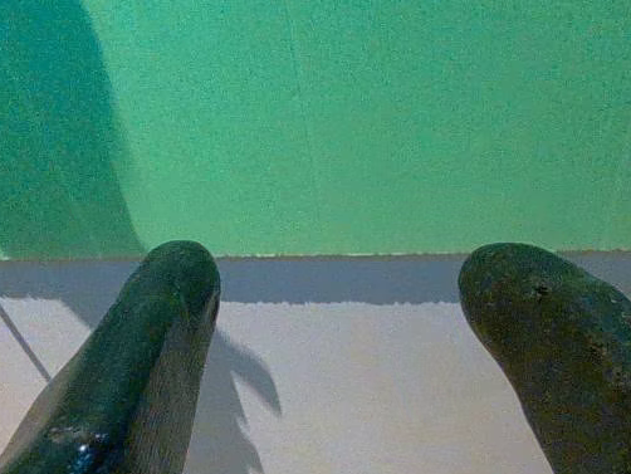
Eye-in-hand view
Of the point at (587, 458) and the point at (440, 401), the one sitting further away is the point at (440, 401).
Of the point at (412, 64) and the point at (382, 436), the one sitting further away is the point at (382, 436).
Of the point at (47, 103) and the point at (125, 230), the one sitting further away is the point at (125, 230).
